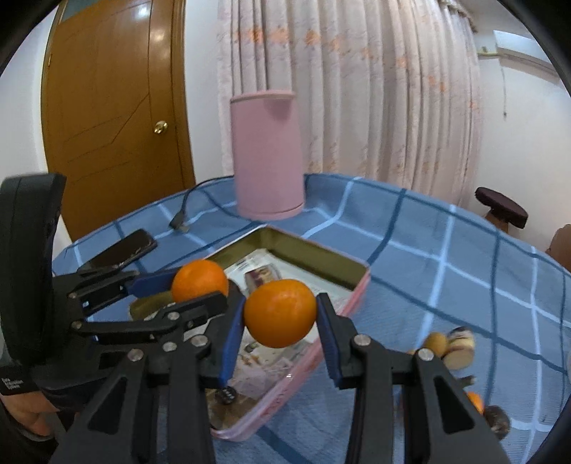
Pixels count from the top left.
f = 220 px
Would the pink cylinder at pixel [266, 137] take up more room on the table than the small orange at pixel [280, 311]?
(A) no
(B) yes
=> B
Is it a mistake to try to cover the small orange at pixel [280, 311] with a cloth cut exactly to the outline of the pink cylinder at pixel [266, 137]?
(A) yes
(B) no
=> B
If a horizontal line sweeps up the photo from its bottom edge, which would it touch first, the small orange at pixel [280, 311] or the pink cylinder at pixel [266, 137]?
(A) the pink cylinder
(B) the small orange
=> B
